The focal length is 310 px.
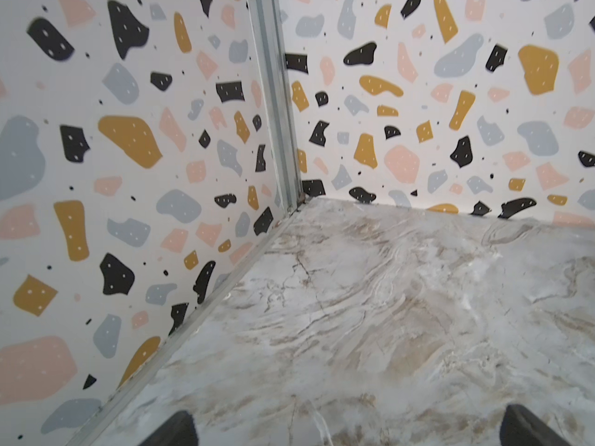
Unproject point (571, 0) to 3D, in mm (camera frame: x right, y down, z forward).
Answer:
(315, -239, 334)

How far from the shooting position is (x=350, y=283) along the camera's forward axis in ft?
1.166

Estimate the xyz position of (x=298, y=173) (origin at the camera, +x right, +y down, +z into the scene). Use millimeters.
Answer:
(6, -81, 588)

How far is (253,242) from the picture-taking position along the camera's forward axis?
53.5 cm

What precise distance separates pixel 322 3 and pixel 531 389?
1.630ft

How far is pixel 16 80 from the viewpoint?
10.84 inches

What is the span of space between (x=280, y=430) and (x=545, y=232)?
0.408 meters

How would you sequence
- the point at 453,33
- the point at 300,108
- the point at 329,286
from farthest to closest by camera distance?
the point at 300,108, the point at 453,33, the point at 329,286

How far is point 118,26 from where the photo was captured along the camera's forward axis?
336 millimetres

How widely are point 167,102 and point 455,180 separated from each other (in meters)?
0.405

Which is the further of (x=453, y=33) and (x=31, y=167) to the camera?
(x=453, y=33)

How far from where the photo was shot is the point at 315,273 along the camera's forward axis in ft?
1.245

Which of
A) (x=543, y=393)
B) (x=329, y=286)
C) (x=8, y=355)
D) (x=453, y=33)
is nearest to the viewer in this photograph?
(x=543, y=393)

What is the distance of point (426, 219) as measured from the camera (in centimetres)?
45.4

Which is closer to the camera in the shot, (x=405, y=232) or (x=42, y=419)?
(x=42, y=419)

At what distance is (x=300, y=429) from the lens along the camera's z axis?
0.223 m

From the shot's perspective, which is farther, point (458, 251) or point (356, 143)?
point (356, 143)

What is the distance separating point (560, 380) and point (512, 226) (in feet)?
0.799

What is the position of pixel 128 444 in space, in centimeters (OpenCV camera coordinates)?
(-12.3, 15.5, 24.4)

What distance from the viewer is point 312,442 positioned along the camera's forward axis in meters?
0.213

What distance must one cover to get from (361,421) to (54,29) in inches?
14.61

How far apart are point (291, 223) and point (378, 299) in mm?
207

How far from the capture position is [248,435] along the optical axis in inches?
9.00
